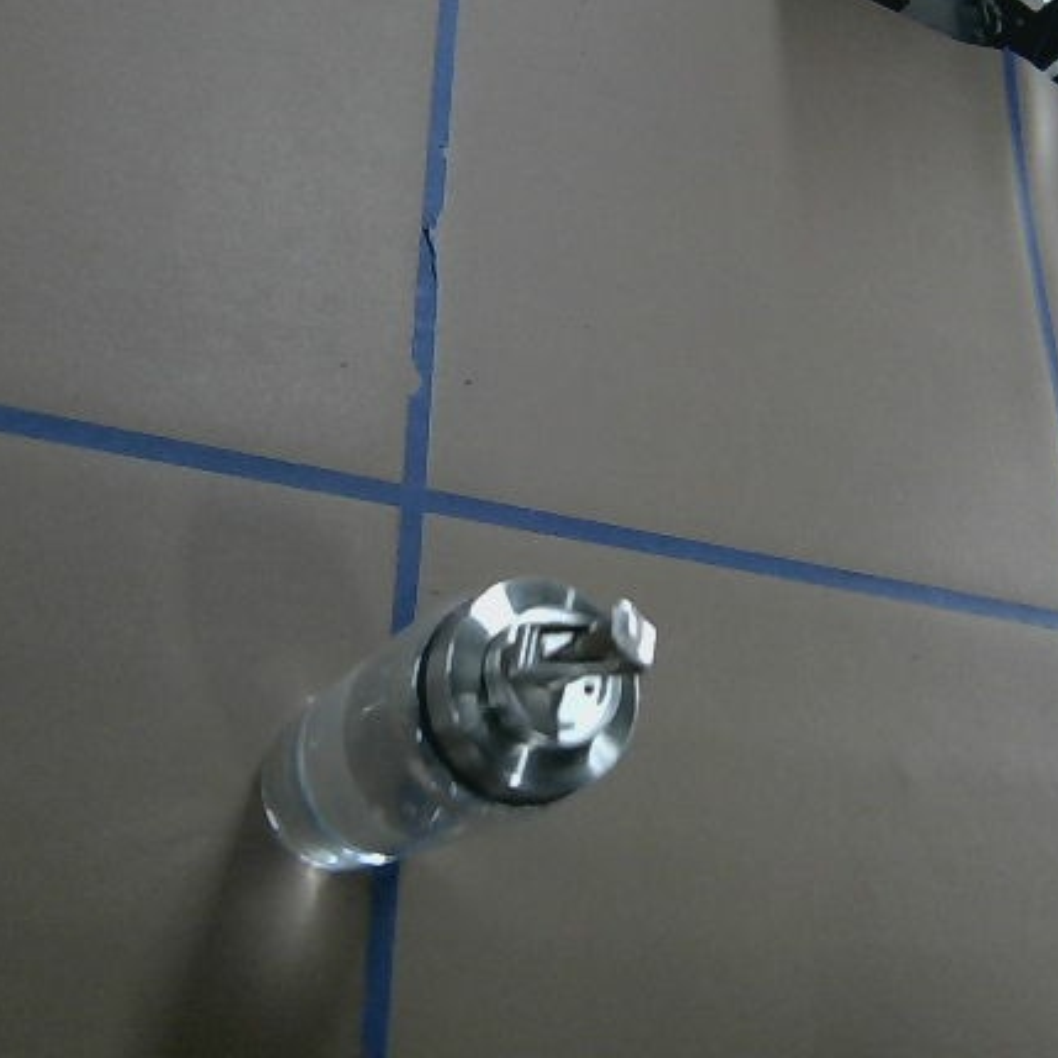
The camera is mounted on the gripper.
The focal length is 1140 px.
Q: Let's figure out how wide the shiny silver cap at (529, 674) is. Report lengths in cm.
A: 5.2 cm
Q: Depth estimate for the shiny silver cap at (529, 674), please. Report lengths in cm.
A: 25.8 cm
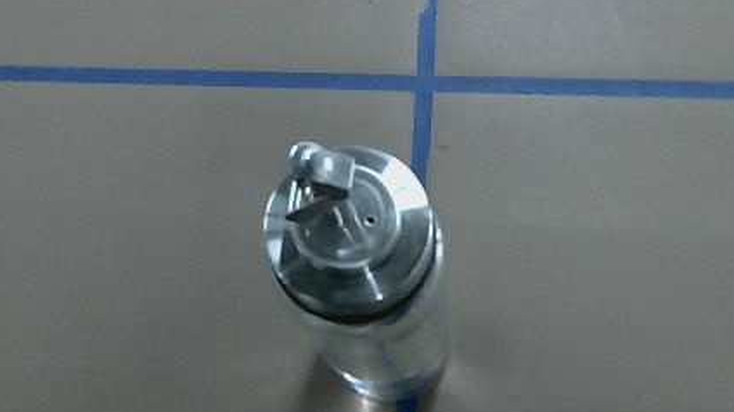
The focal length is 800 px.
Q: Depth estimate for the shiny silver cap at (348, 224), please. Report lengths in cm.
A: 23.2 cm
